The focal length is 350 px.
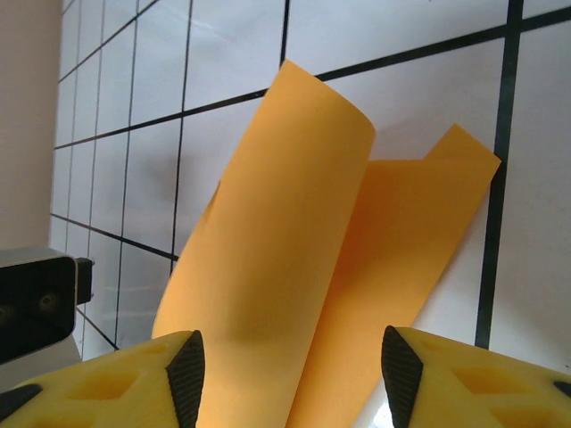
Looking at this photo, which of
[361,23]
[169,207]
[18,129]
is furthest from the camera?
[18,129]

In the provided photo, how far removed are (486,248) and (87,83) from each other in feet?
1.518

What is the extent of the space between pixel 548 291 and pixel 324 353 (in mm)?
81

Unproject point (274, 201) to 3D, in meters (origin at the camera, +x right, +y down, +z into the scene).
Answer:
(-0.003, -0.005, 0.106)

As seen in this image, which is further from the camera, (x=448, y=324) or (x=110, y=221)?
(x=110, y=221)

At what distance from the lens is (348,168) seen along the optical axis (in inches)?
4.33

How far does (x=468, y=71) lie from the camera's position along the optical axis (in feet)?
0.363

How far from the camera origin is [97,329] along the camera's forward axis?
0.362m

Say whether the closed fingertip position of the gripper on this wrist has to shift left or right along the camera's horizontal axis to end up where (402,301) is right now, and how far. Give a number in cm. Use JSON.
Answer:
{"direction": "right", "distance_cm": 3.9}

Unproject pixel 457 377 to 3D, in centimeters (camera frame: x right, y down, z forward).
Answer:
(3.3, 3.1, 6.8)

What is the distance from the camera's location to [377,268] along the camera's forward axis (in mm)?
127

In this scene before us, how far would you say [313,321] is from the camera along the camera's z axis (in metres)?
0.118

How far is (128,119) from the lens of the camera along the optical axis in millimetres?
317

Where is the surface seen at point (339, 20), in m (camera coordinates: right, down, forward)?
(0.023, -0.083, 0.148)

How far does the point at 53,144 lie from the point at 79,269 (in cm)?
48.8

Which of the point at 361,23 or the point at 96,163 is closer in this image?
the point at 361,23

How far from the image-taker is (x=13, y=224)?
55.0 centimetres

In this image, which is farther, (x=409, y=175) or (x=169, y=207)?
(x=169, y=207)

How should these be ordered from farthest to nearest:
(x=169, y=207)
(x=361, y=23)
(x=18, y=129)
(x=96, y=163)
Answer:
(x=18, y=129) → (x=96, y=163) → (x=169, y=207) → (x=361, y=23)

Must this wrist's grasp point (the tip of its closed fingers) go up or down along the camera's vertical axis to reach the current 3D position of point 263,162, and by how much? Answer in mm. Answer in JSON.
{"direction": "up", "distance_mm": 51}

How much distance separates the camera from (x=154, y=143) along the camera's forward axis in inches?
10.87

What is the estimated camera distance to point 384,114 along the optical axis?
0.432 ft

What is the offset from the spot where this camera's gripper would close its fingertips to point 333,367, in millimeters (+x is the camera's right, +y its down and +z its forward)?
(17, 25, 47)

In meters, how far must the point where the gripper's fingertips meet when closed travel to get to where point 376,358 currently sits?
0.050

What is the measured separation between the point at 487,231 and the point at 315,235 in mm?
52

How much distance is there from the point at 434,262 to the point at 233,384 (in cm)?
7.5

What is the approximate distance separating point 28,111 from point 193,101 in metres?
0.479
